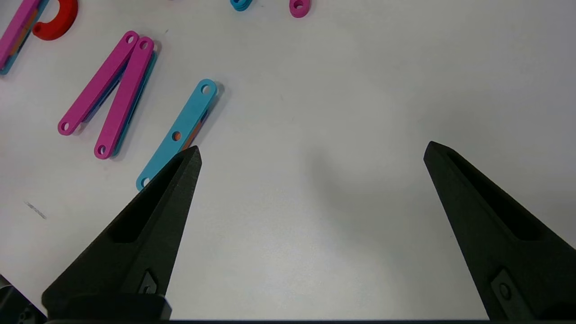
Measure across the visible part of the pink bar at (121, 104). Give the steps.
True size ≈ 12.8 cm
Opposite edges: (100, 158), (148, 38)
Size in pixels = √((148 - 100)² + (158 - 38)²) = 129 px
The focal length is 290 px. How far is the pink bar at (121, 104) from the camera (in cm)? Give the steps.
Depth = focal length × true size / size in pixels = 290 × 12.8 / 129 = 28.8 cm
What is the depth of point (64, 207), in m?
0.296
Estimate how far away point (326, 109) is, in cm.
24.6
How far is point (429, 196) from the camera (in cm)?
21.5
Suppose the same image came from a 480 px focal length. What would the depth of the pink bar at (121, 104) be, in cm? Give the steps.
Depth = focal length × true size / size in pixels = 480 × 12.8 / 129 = 47.6 cm
